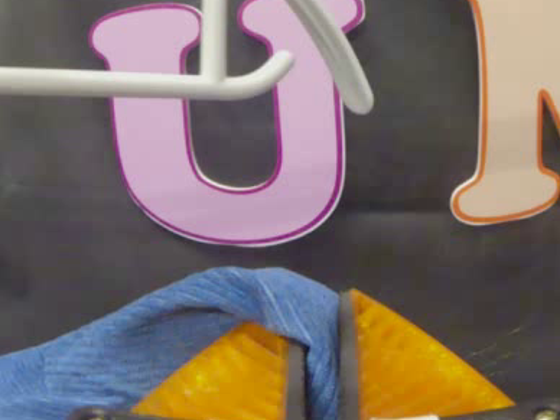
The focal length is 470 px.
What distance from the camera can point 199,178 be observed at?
485 millimetres

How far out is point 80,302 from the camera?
54.1 centimetres

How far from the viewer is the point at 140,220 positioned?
51.0 cm

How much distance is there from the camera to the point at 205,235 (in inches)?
19.60

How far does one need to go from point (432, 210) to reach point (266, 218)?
0.551 feet

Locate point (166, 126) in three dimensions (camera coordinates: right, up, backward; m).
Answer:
(-0.122, 0.098, -0.477)

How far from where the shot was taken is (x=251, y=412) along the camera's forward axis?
94 mm

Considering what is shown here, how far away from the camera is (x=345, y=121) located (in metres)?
0.431

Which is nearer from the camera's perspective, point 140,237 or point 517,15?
point 517,15

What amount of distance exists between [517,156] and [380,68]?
168 mm

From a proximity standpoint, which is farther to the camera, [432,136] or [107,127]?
[107,127]

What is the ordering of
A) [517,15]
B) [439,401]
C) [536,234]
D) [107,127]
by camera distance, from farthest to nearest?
[107,127] → [536,234] → [517,15] → [439,401]

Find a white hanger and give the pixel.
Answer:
[15,81]

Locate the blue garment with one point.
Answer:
[36,397]

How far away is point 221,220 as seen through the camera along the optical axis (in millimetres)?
489

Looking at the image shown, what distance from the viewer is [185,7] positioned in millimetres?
436

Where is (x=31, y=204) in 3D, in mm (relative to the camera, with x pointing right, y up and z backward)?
(-308, -9, -516)

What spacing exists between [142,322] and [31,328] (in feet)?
1.703

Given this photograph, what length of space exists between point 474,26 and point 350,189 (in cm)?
21.7
